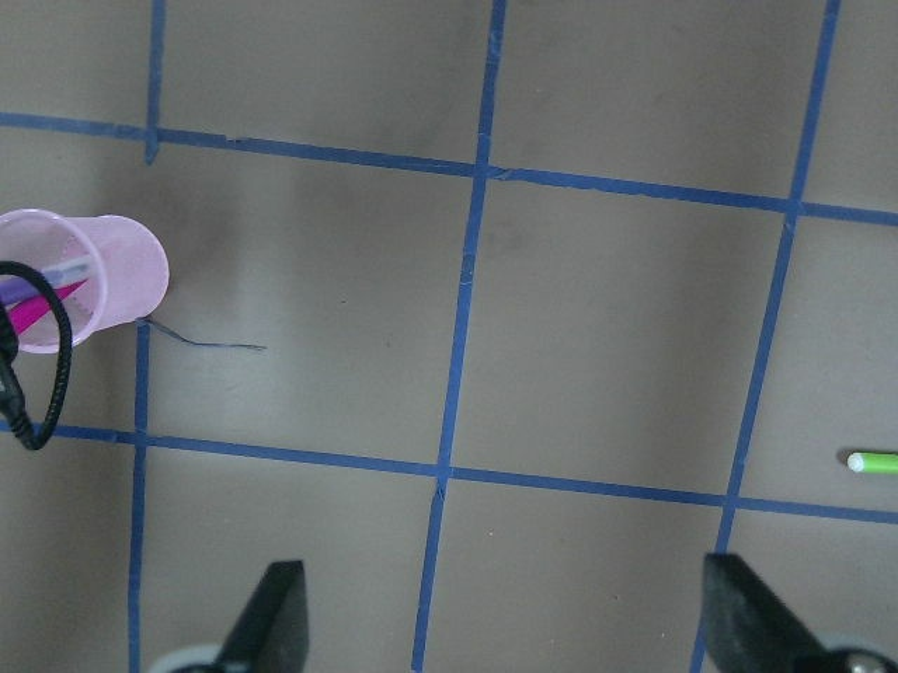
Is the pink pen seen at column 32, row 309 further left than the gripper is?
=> Yep
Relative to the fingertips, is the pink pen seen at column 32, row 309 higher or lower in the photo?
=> Higher
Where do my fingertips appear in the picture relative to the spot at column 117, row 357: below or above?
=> Below
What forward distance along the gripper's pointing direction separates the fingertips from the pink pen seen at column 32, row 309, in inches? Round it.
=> 10 in
